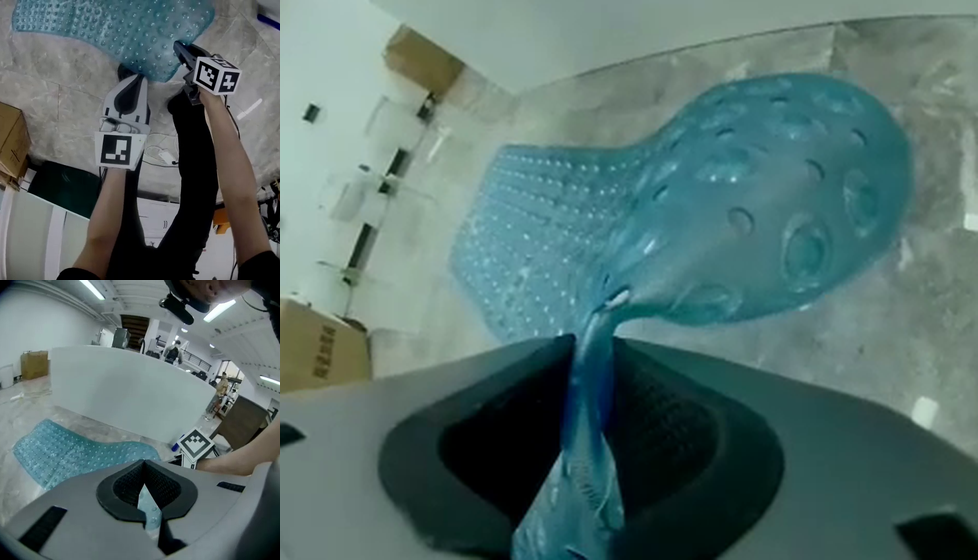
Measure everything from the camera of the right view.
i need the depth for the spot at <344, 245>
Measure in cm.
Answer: It's 262.9 centimeters away.
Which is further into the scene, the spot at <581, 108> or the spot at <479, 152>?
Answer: That would be the spot at <479, 152>.
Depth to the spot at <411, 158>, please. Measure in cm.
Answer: Around 247.0 centimeters.
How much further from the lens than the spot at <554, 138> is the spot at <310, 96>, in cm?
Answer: By about 111.9 centimeters.
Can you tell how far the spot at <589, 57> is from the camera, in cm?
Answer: Depth: 52.8 centimeters.
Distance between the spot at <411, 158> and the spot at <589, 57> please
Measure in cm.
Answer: They're about 290.9 centimeters apart.
